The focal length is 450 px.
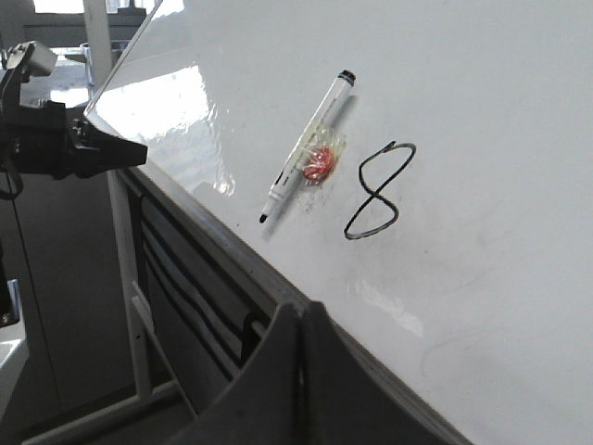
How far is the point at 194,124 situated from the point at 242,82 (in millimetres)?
84

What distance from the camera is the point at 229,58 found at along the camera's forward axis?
22.19 inches

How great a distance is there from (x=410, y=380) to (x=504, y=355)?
5.2 centimetres

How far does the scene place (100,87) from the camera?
860mm

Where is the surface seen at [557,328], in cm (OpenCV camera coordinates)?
(12.1, 5.4, 21.5)

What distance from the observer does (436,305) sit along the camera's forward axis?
0.258 meters

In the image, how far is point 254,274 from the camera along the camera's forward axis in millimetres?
362

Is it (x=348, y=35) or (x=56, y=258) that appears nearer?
(x=348, y=35)

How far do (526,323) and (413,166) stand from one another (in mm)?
125

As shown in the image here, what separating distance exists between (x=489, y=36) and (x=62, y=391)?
1228mm

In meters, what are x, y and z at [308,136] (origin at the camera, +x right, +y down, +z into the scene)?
(0.006, -0.061, 0.364)

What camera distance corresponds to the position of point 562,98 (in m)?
0.261

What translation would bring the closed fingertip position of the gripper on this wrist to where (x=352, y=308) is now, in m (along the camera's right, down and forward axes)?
(0.033, 0.030, 0.177)

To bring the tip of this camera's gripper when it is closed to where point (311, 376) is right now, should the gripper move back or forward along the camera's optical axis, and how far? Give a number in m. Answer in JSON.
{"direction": "back", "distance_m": 0.038}

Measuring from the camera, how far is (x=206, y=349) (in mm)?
593

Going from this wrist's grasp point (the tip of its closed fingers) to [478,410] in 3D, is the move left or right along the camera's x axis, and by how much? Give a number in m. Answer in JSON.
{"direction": "right", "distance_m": 0.086}

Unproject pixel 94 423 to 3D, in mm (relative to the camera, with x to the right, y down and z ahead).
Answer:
(-540, 550, 1198)

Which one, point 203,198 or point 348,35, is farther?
point 203,198

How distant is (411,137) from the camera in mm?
320

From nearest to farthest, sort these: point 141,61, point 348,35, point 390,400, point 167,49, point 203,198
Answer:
point 390,400 → point 348,35 → point 203,198 → point 167,49 → point 141,61

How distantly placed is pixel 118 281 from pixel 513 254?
1.030 meters

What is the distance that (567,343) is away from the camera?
0.211 meters

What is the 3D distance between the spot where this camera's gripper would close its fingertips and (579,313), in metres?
0.161

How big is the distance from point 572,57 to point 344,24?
217 millimetres

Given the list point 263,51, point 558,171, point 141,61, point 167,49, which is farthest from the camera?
point 141,61

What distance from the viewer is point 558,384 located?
0.675 ft

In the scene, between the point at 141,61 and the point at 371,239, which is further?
the point at 141,61
